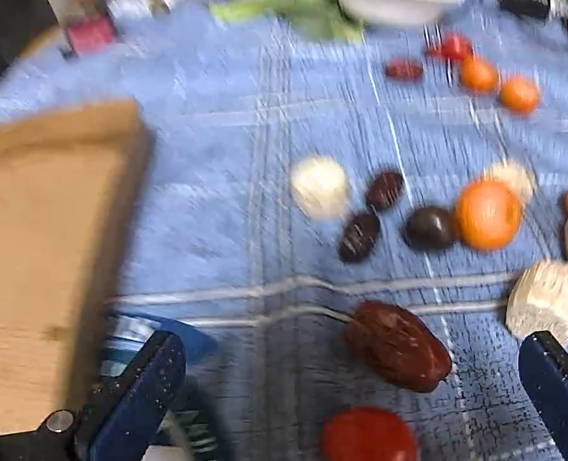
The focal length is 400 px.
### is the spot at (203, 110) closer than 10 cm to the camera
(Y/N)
N

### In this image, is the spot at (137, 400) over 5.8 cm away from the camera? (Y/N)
Y

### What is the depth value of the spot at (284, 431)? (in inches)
Roughly 5.6 in from the viewpoint.

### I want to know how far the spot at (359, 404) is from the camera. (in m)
Approximately 0.145 m.

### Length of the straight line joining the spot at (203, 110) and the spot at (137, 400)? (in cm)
It comes to 24.2 cm.

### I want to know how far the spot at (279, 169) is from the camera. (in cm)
About 24.0 cm from the camera.

